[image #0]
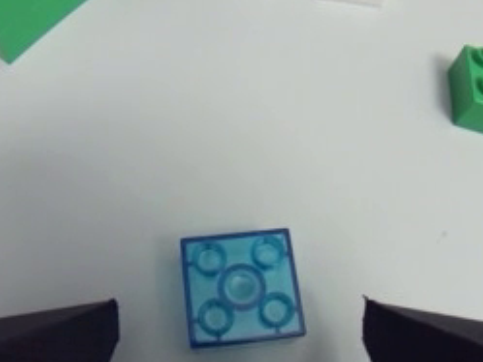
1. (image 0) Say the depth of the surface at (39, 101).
Approximately 162 millimetres.
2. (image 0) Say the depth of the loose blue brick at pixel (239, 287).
Somewhere near 118 millimetres.
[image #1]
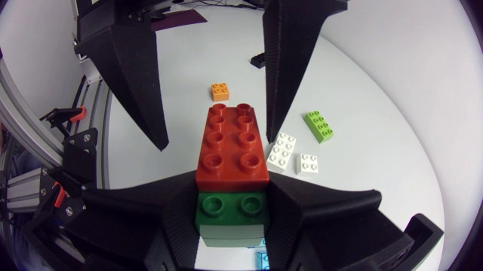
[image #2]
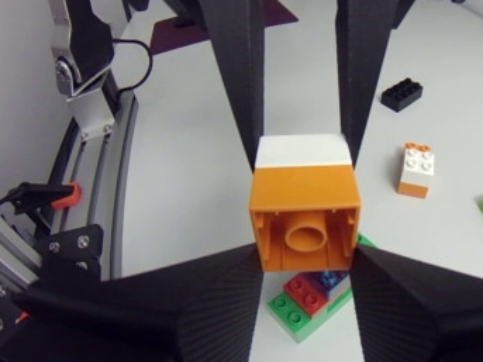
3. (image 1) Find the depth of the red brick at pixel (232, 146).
The camera is 83 millimetres from the red brick at pixel (232, 146).
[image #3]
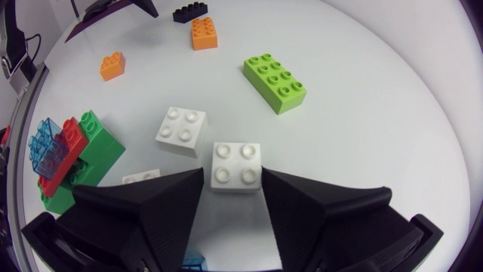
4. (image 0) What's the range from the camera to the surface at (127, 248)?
Close to 139 millimetres.
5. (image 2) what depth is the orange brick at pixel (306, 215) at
About 95 millimetres.
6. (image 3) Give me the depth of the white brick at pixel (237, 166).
Roughly 107 millimetres from the viewpoint.
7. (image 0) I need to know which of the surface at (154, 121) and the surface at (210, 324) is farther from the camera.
My answer is the surface at (154, 121).
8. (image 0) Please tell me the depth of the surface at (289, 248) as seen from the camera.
It's 124 millimetres away.
